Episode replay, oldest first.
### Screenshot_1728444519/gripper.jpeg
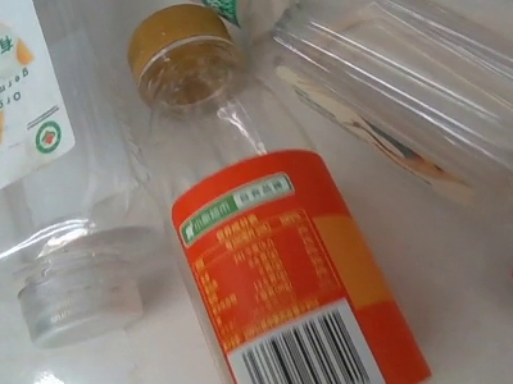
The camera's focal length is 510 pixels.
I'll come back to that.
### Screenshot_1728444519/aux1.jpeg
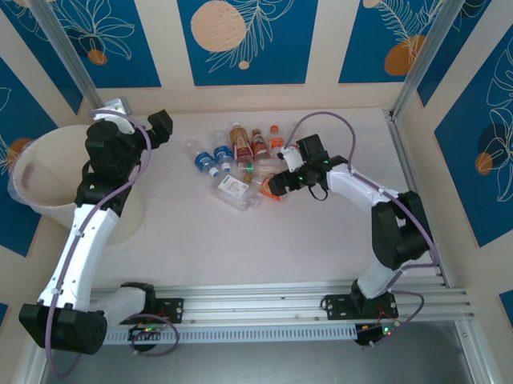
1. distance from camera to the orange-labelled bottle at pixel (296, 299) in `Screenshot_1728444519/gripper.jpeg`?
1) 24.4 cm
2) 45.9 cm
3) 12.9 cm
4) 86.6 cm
3)
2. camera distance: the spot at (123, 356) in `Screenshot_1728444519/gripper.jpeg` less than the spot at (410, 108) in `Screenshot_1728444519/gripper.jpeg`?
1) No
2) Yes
1)
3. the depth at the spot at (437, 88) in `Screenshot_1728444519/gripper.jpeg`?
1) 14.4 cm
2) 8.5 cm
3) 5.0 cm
1)
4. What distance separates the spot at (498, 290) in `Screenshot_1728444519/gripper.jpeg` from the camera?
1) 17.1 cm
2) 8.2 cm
1)
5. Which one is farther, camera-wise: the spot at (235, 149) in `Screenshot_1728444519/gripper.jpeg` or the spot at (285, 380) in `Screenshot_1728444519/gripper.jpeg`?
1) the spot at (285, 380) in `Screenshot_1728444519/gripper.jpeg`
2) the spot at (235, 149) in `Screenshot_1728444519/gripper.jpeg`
2)
